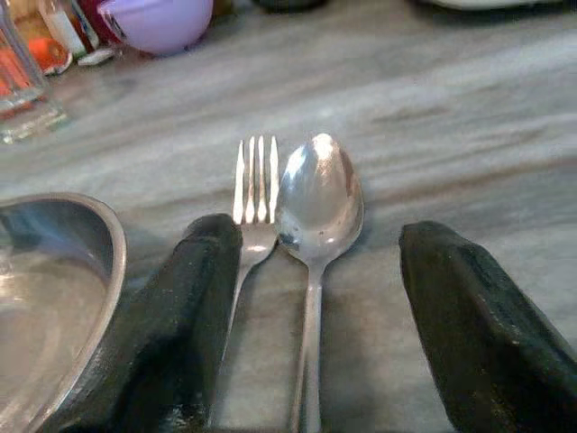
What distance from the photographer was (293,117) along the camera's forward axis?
23.2 centimetres

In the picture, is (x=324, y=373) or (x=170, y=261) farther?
(x=324, y=373)

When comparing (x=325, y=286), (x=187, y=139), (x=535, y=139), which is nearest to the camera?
(x=325, y=286)

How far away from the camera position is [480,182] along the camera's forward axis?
155mm

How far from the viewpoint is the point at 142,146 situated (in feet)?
0.81

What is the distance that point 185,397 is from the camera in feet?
0.21

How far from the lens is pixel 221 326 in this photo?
0.08m

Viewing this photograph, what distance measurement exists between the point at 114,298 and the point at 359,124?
6.09 inches

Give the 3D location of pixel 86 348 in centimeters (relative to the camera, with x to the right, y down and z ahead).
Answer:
(-5.9, 4.0, 10.5)

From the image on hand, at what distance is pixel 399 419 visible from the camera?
0.10 metres

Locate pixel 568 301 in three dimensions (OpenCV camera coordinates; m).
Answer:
(0.085, 0.027, 0.110)

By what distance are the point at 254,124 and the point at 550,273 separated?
17.6cm

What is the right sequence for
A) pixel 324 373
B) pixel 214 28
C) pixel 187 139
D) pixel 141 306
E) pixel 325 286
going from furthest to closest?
pixel 214 28 > pixel 187 139 > pixel 325 286 > pixel 324 373 > pixel 141 306

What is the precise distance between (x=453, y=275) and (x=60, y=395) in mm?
104

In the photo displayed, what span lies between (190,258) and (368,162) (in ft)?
0.42

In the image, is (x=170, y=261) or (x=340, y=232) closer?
(x=170, y=261)

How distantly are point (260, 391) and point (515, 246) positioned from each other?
0.10 m

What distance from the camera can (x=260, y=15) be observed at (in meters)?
0.44

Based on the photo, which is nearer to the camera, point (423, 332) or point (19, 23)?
point (423, 332)

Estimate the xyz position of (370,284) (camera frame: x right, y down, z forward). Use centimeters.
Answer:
(2.9, 2.6, 12.9)

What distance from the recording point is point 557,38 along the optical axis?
0.775ft

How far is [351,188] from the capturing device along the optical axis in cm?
13.6

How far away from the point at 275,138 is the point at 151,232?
0.09 meters
